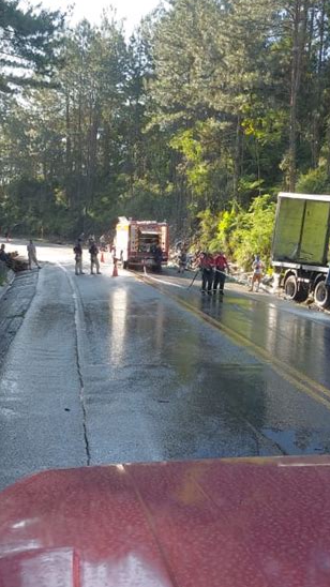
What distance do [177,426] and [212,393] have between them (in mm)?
1790

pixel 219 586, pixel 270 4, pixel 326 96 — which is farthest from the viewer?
pixel 326 96

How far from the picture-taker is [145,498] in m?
2.74

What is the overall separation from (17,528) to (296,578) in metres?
0.97

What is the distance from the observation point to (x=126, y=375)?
1098 centimetres

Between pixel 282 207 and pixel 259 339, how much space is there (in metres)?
13.3

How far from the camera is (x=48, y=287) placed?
27040 millimetres

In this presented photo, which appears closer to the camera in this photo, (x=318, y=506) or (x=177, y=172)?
(x=318, y=506)

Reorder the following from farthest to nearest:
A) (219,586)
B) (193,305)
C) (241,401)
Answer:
1. (193,305)
2. (241,401)
3. (219,586)

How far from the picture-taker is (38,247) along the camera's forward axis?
7078 centimetres

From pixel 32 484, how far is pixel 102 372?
8178 millimetres

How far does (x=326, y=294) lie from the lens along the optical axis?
23548 mm

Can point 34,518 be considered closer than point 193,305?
Yes

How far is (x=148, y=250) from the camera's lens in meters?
42.7

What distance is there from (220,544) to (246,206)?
52242 mm

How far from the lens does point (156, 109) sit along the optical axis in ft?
221

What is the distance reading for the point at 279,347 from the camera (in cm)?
1383

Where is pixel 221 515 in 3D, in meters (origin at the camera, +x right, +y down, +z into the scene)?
(0.19, 0.76, 2.48)

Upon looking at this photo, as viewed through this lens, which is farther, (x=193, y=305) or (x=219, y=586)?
(x=193, y=305)

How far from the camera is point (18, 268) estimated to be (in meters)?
39.5

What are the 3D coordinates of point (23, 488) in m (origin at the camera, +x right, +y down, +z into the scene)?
(-0.58, 0.80, 2.99)

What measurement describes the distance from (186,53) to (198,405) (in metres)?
51.3

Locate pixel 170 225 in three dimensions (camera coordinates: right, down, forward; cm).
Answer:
(60, -679, 7191)
